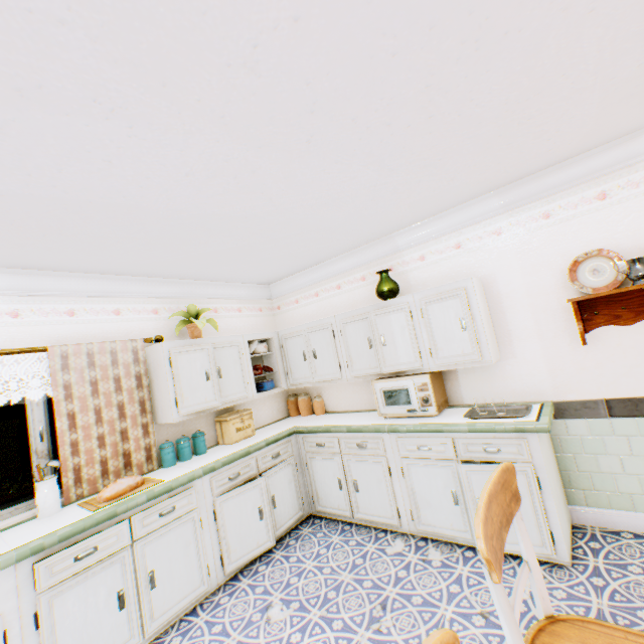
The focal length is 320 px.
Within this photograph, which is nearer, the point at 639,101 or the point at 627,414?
the point at 639,101

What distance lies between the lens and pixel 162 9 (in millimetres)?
1081

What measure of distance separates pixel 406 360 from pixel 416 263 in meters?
1.17

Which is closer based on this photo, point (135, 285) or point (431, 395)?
point (431, 395)

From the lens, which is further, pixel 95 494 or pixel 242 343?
pixel 242 343

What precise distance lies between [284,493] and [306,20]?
4.05 m

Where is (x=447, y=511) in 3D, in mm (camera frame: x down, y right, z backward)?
(1755, 1159, -2979)

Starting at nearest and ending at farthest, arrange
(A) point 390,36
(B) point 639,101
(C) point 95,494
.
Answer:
(A) point 390,36, (B) point 639,101, (C) point 95,494

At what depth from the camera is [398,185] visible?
2.65 m

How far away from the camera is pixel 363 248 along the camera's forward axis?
4.06m

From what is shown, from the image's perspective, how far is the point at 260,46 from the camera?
1271mm

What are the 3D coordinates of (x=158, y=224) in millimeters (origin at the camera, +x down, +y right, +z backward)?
(-761, -1281, -2523)

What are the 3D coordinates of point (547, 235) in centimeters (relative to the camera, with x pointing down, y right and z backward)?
(-80, 211, -300)

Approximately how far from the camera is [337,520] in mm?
3822

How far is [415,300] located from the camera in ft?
11.1

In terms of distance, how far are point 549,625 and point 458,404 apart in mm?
2229

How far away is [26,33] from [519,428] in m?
3.48

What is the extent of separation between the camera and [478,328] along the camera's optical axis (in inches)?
119

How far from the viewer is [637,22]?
1.51 m

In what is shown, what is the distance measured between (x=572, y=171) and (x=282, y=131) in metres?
2.64

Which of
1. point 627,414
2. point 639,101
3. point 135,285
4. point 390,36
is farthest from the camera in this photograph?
point 135,285

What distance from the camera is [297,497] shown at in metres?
3.91

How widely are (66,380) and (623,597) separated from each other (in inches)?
180
